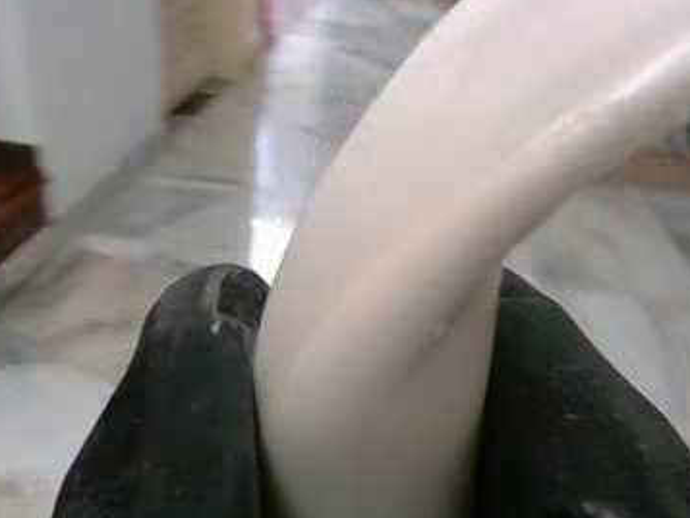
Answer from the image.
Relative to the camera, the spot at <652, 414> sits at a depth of 0.066 meters.
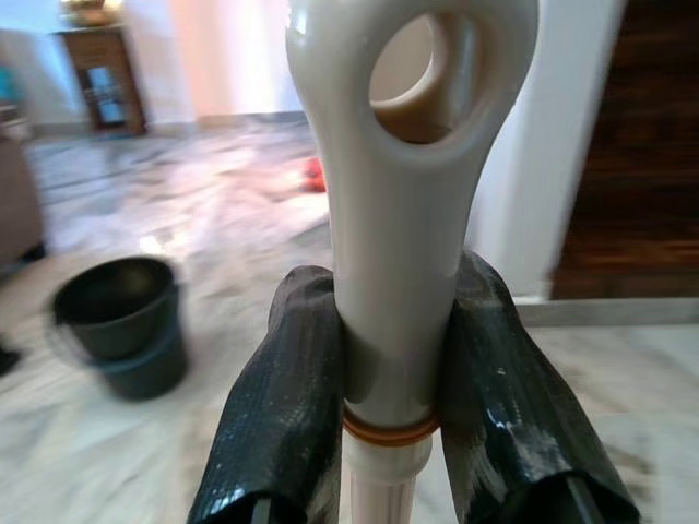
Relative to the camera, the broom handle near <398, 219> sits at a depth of 0.062 meters.
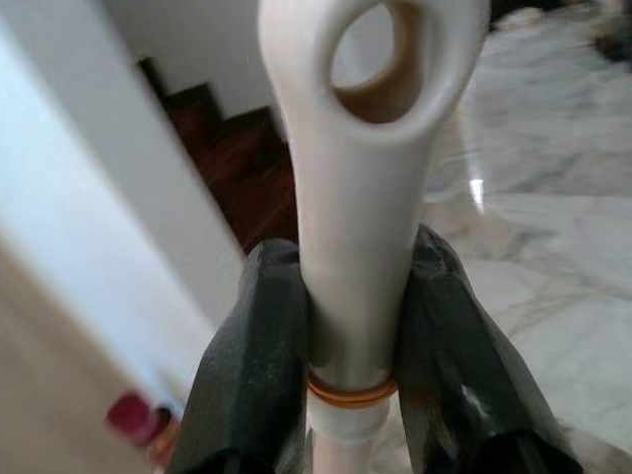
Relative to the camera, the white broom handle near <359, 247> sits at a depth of 0.066 meters.
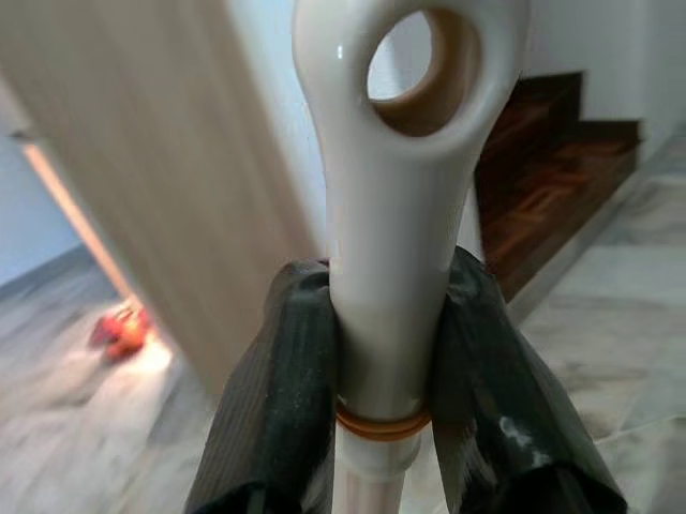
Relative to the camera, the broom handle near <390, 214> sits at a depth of 0.063 meters.
